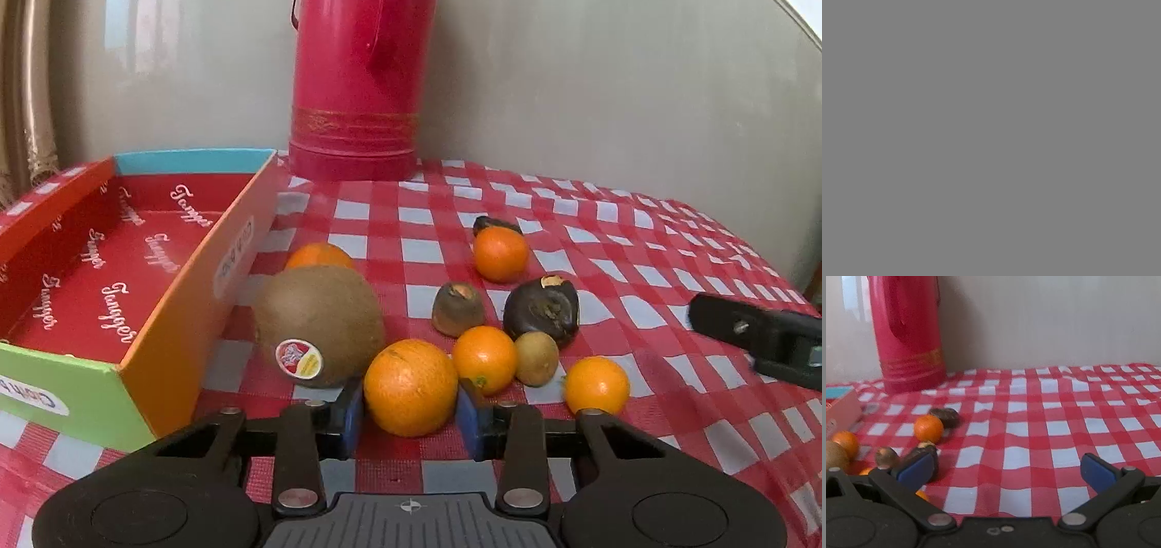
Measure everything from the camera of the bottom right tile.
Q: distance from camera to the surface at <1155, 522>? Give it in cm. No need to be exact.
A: 5 cm or so.
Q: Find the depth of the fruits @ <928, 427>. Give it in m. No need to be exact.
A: Around 0.28 m.
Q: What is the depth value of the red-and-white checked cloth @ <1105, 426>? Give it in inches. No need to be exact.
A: 11 in or so.
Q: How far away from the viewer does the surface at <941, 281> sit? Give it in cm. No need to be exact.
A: Around 48 cm.
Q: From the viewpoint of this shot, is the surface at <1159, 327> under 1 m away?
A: Yes.
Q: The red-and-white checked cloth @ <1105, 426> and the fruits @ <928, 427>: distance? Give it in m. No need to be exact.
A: Straight line: 0.24 m.
